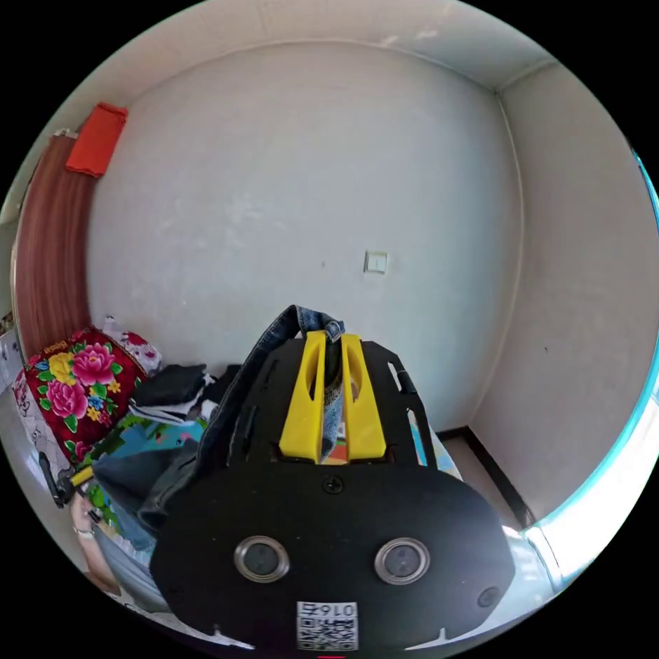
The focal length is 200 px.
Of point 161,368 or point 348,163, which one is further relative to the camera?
point 161,368

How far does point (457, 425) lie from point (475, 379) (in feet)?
1.593

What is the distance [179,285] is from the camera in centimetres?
89.1

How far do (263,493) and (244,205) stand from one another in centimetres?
108.0

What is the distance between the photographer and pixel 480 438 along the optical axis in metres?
1.193

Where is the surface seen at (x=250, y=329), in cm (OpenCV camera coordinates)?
(-42.0, -0.1, 99.4)

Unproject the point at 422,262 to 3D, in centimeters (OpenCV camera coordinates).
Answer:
(49.5, -35.9, 94.2)

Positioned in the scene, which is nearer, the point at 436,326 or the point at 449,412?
the point at 436,326

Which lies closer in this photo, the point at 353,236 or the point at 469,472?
the point at 353,236

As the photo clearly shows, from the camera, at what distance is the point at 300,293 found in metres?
0.956

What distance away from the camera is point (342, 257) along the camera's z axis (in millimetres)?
915

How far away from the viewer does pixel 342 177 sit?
79.6 cm

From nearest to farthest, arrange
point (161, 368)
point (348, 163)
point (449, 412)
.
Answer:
point (348, 163) → point (161, 368) → point (449, 412)

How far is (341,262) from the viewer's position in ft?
3.030

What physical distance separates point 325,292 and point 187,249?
78.5 cm

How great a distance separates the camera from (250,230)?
33.31 inches

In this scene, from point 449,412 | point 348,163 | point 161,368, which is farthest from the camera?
point 449,412

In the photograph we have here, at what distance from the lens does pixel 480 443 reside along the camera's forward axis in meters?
1.202

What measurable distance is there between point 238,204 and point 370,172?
673 millimetres

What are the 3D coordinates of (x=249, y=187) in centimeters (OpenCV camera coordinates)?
(-39.6, -69.6, 78.0)

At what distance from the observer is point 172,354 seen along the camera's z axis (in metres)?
1.003

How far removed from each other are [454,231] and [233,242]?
1.184 meters

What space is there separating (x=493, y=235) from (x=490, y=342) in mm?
737
